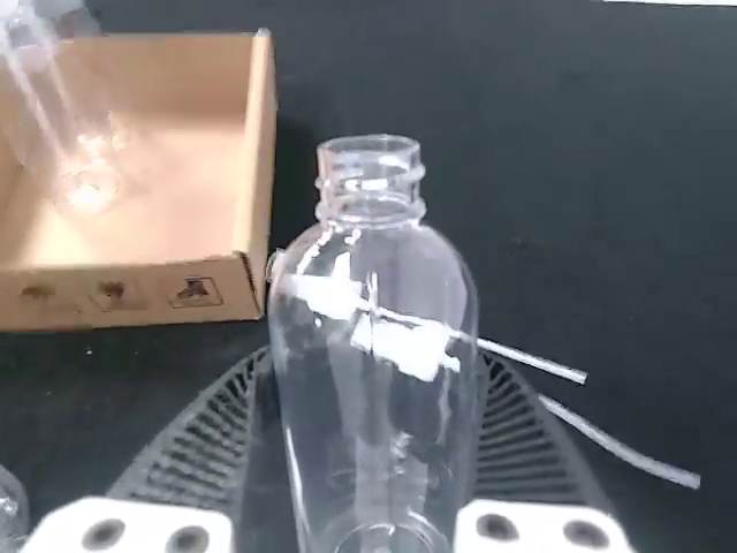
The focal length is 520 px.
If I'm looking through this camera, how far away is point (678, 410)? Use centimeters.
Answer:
Somewhere near 21.4 cm.
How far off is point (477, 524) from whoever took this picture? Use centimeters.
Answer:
Estimated at 9.2 cm.
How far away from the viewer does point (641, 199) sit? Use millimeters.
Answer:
It's roughly 270 mm from the lens.
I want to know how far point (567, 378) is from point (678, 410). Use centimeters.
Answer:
Close to 4.4 cm.
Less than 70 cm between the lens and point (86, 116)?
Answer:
yes
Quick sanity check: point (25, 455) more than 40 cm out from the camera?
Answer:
no
